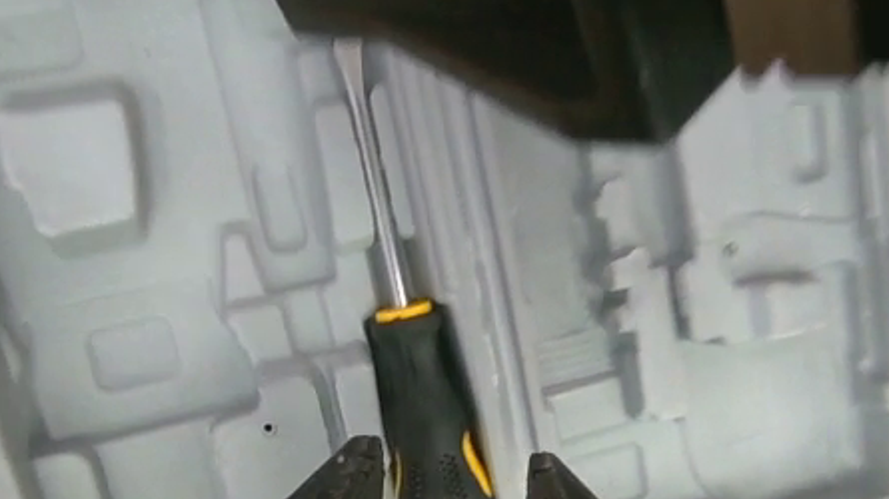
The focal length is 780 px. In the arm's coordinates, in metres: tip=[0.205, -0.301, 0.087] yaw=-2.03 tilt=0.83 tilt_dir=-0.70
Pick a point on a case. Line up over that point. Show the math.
Case: at (104, 242)
Spot straight below the gripper: (407, 428)
Error right in the picture ≈ -0.072 m
Error up in the picture ≈ 0.044 m
Picture right, in the arm's axes = (cos(yaw), sin(yaw)) = (cos(-2.03), sin(-2.03)) = (-0.443, -0.896)
Picture up, in the arm's axes = (-sin(yaw), cos(yaw)) = (0.896, -0.443)
Move = error right · picture right + error up · picture up = -0.072 · (-0.443, -0.896) + 0.044 · (0.896, -0.443) = (0.071, 0.045) m
Target = tip + move = (0.205, -0.301) + (0.071, 0.045) = (0.276, -0.256) m
Distance to move = √(0.071² + 0.045²) = 0.084 m
Already lined up (within 0.02 m)? 0.084 ≥ 0.02, so no
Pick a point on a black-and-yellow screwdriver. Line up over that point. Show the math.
Black-and-yellow screwdriver: at (434, 484)
Spot straight below the gripper: (407, 428)
Error right in the picture ≈ 0.007 m
Error up in the picture ≈ -0.014 m
Picture right, in the arm's axes = (cos(yaw), sin(yaw)) = (cos(-2.03), sin(-2.03)) = (-0.443, -0.896)
Picture up, in the arm's axes = (-sin(yaw), cos(yaw)) = (0.896, -0.443)
Move = error right · picture right + error up · picture up = 0.007 · (-0.443, -0.896) + (-0.014) · (0.896, -0.443) = (-0.016, 0.000) m
Target = tip + move = (0.205, -0.301) + (-0.016, 0.000) = (0.189, -0.301) m
Distance to move = √((-0.016)² + 0.000²) = 0.016 m
Already lined up (within 0.02 m)? 0.016 < 0.02, so yes
